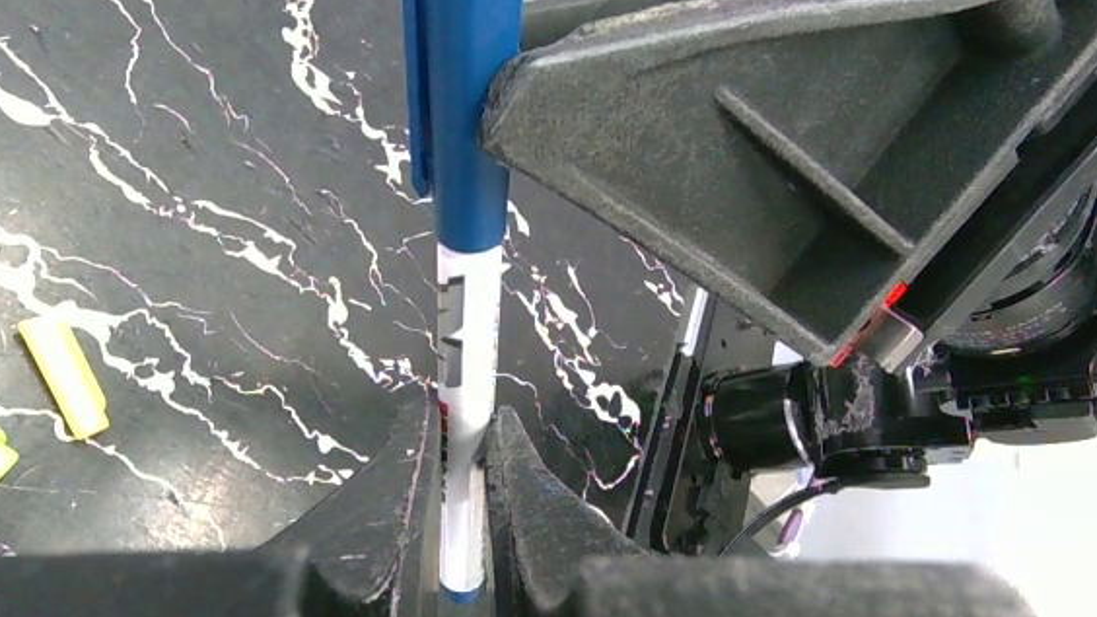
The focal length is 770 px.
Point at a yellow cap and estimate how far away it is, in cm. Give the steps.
Pixel: (51, 343)
Edge pixels: (39, 318), (96, 432)
Apparent size = √((96 - 39)² + (432 - 318)²) = 127 px
Physical size ≈ 4.1 cm
Depth = focal length × physical size / apparent size = 770 × 4.1 / 127 = 24.9 cm
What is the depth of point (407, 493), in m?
0.10
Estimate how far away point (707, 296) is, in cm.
51.2
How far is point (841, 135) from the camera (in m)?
0.12
